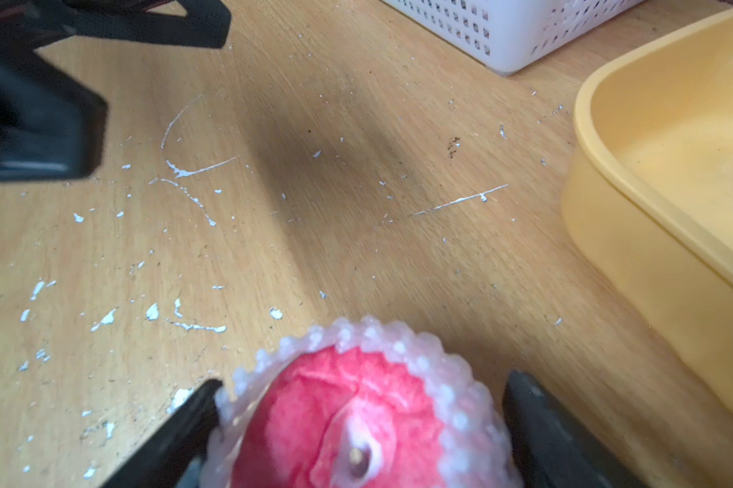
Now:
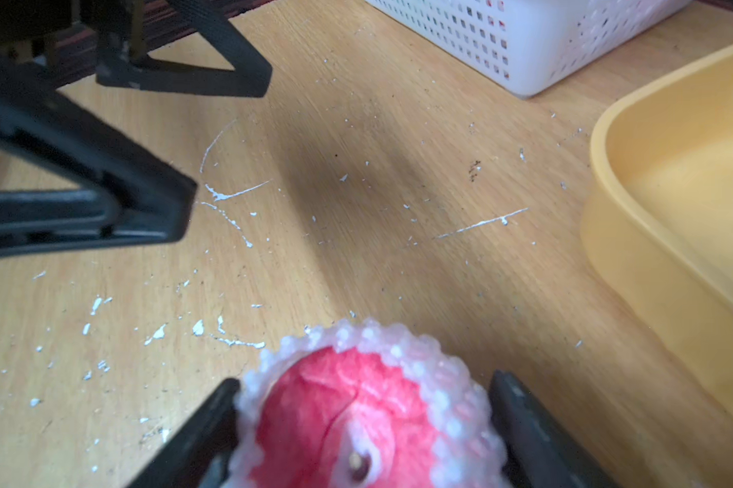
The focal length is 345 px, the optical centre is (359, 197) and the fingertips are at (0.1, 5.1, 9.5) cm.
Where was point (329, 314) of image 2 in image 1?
[297, 295]
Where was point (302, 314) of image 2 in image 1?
[267, 296]
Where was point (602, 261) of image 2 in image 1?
[583, 236]
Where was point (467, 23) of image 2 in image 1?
out of view
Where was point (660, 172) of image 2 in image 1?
[641, 147]
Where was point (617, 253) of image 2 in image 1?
[600, 226]
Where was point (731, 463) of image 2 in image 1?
[714, 439]
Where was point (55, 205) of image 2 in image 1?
out of view
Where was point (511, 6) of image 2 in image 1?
out of view
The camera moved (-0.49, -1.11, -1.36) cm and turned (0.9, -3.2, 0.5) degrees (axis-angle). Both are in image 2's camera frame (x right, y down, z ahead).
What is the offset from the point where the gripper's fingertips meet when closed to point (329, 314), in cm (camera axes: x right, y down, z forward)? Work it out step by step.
Match in image 1: (297, 295)
Lens distortion: small, but non-square pixels can throw off triangulation
Estimated depth ≈ 19.4 cm
Right of the camera ≈ -1.7 cm
Down from the camera ≈ 6.2 cm
From the fingertips = (right, down, depth) - fingertips = (-1.7, 6.2, 19.4) - (0.1, 5.1, 9.5) = (-1.8, 1.1, 9.9) cm
Would the fingertips close on that exact spot? no
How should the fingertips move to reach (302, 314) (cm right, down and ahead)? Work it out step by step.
Match in image 1: (267, 296)
Lens distortion: small, but non-square pixels can throw off triangulation
Estimated depth ≈ 19.7 cm
Right of the camera ≈ -3.3 cm
Down from the camera ≈ 6.3 cm
From the fingertips = (right, down, depth) - fingertips = (-3.3, 6.3, 19.7) - (0.1, 5.1, 9.5) = (-3.4, 1.2, 10.2) cm
Would the fingertips close on that exact spot? no
